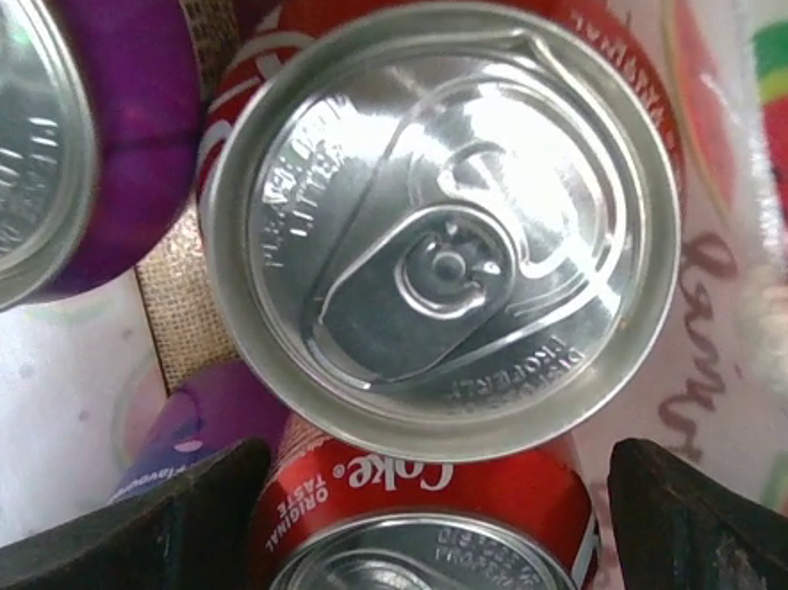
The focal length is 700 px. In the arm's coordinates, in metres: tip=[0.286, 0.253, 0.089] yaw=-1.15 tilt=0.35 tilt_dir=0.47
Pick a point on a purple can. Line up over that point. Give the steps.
Purple can: at (68, 61)
Spot straight below the gripper: (441, 450)
Error right in the image ≈ -0.036 m
Error up in the image ≈ 0.082 m
Image right, in the arm's axes = (cos(yaw), sin(yaw)) = (cos(-1.15), sin(-1.15)) = (0.408, -0.913)
Image up, in the arm's axes = (-sin(yaw), cos(yaw)) = (0.913, 0.408)
Move = error right * image right + error up * image up = -0.036 * (0.408, -0.913) + 0.082 * (0.913, 0.408) = (0.060, 0.066) m
Goal = tip + move = (0.286, 0.253) + (0.060, 0.066) = (0.346, 0.319) m
Length of the move = sqrt(0.060^2 + 0.066^2) = 0.089 m
Lined up before moving (within 0.02 m)? 0.089 >= 0.02, so no
